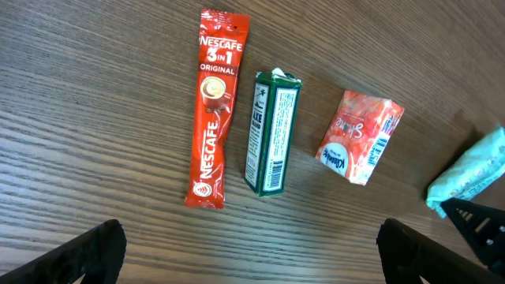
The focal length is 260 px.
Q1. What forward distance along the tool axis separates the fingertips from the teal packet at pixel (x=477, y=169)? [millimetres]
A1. 205

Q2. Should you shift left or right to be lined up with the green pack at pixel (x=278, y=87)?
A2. right

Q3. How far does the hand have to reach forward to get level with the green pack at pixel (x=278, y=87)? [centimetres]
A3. 10.9

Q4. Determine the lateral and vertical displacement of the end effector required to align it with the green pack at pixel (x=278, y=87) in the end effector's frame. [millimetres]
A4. right by 18; up by 28

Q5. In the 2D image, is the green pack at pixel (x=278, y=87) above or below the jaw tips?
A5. Above.

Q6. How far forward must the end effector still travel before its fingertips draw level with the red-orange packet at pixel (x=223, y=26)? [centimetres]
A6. 12.4

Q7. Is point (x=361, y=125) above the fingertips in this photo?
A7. Yes.

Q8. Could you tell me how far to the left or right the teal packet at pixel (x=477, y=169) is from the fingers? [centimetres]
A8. right by 28.7

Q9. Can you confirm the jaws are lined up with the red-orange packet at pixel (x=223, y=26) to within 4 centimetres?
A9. No.

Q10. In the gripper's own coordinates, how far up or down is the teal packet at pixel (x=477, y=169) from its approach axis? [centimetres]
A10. down by 10.0

